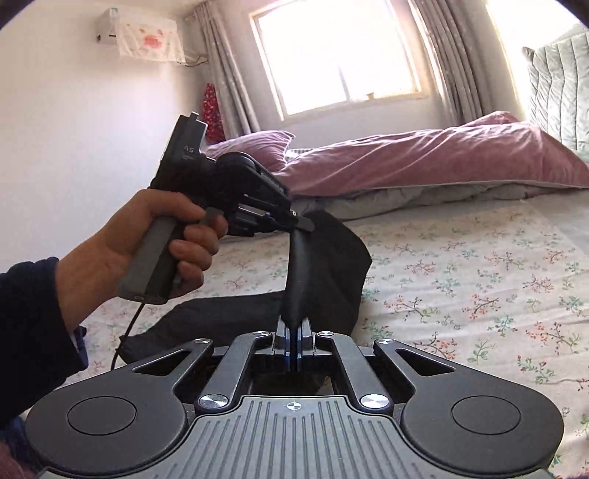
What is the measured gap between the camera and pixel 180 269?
0.709 feet

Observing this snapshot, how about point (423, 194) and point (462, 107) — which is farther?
point (462, 107)

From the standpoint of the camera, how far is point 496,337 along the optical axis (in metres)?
0.245

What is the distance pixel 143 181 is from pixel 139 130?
1.295 feet

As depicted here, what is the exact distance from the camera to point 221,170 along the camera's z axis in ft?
0.732

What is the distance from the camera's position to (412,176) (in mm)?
642

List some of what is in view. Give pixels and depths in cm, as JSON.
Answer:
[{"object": "bed", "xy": [245, 270], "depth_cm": 61.7}, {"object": "floral sheet", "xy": [478, 280], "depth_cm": 34.7}]

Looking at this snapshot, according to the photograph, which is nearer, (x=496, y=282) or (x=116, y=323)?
(x=496, y=282)

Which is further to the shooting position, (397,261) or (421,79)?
(421,79)

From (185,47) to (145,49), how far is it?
1.852 feet

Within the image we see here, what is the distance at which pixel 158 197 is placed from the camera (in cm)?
21.1

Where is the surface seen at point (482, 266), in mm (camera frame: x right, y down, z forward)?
(301, 20, 373)

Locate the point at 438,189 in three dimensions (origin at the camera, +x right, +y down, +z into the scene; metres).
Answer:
(0.378, -0.172, 0.648)

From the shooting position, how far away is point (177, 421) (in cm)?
4.6

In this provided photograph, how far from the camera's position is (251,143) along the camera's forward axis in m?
0.900

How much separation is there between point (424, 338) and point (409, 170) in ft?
1.611

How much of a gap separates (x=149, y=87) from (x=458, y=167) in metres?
2.199

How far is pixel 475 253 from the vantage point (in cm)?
41.4
